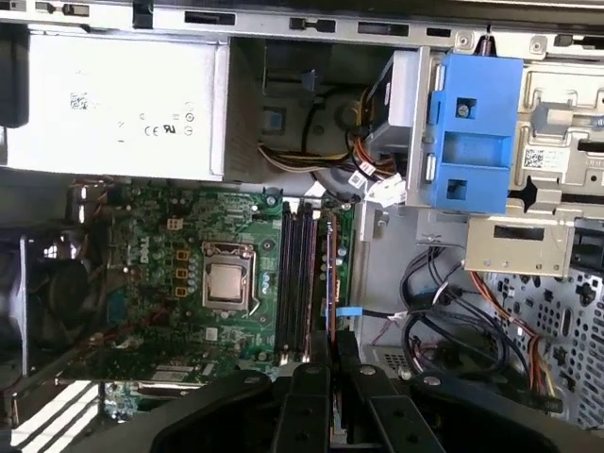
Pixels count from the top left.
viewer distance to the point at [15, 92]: 0.211 meters
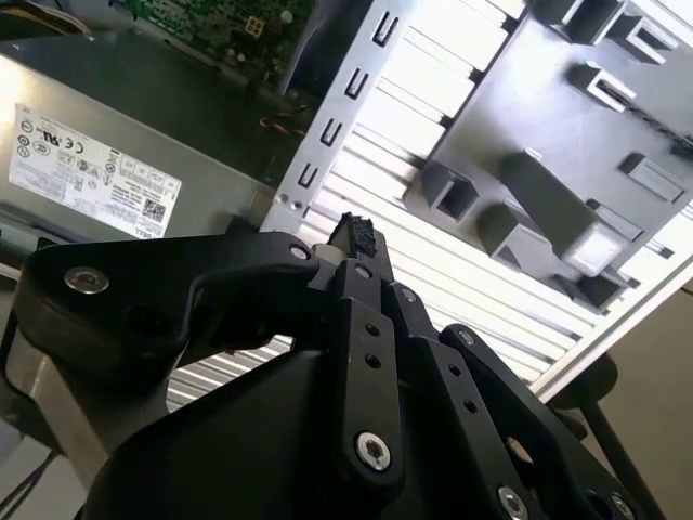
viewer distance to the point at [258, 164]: 0.223 meters
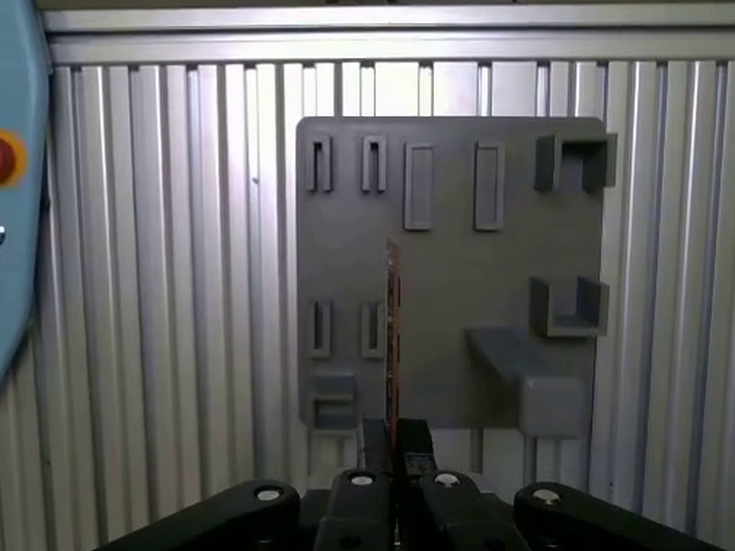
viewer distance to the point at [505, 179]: 0.386 meters
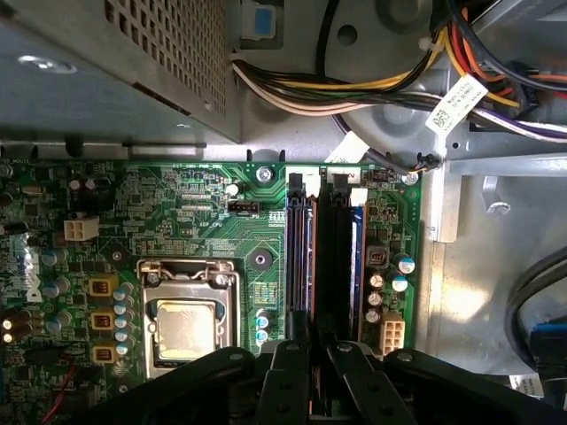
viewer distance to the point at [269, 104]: 0.179 meters
